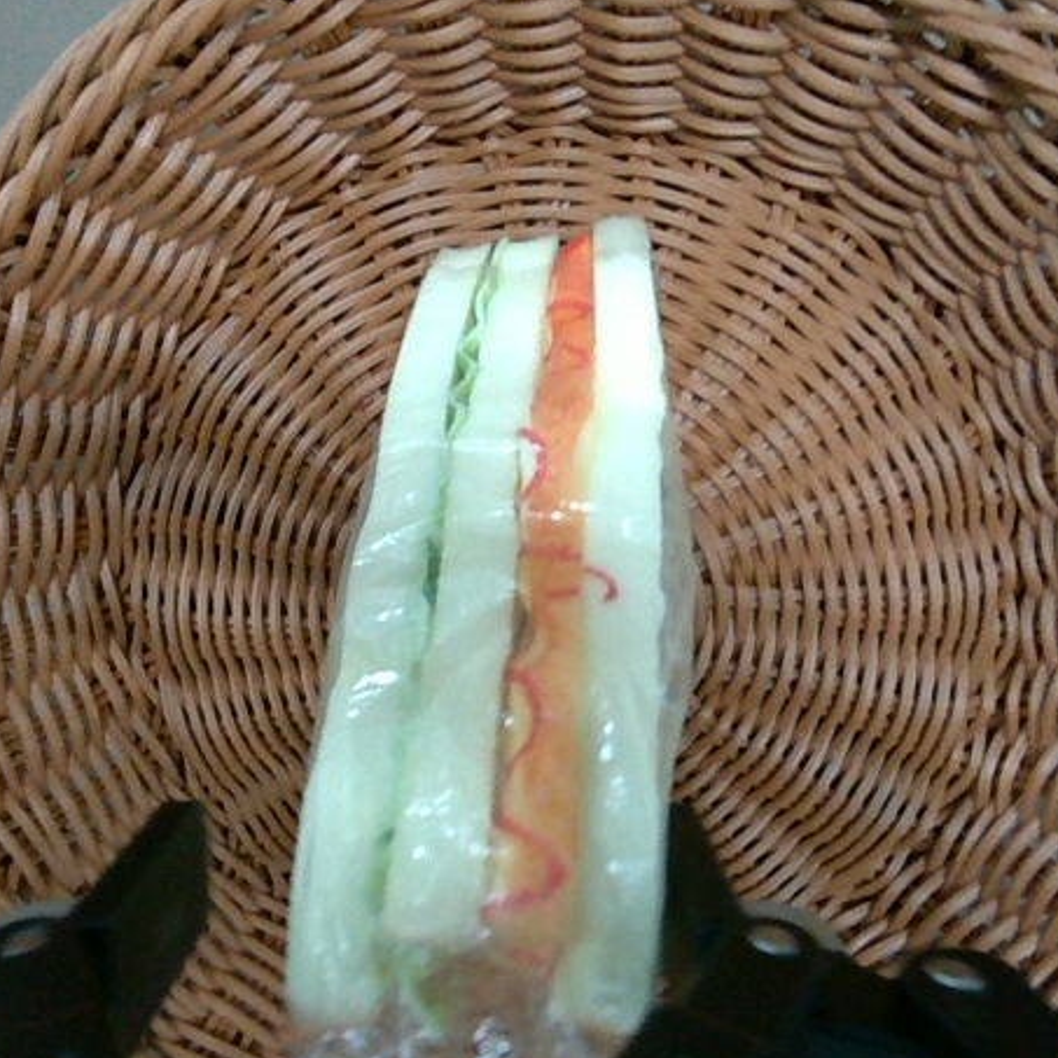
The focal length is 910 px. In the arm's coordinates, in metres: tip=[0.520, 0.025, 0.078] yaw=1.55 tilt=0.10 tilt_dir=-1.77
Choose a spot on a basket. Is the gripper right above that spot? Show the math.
Basket: pixel (949, 234)
Where the gripper would land: (434, 829)
Offset right in the picture ≈ 0.102 m
Offset up in the picture ≈ 0.109 m
Picture right, in the arm's axes = (cos(yaw), sin(yaw)) = (cos(1.55), sin(1.55)) = (0.021, 1.000)
Picture up, in the arm's axes = (-sin(yaw), cos(yaw)) = (-1.000, 0.021)
Move = offset right × picture right + offset up × picture up = 0.102 × (0.021, 1.000) + 0.109 × (-1.000, 0.021) = (-0.107, 0.104) m
Target = tip + move = (0.520, 0.025) + (-0.107, 0.104) = (0.413, 0.129) m
Distance to move = √((-0.107)² + 0.104²) = 0.149 m
Lined up (within 0.02 m)? 0.149 ≥ 0.02, so no
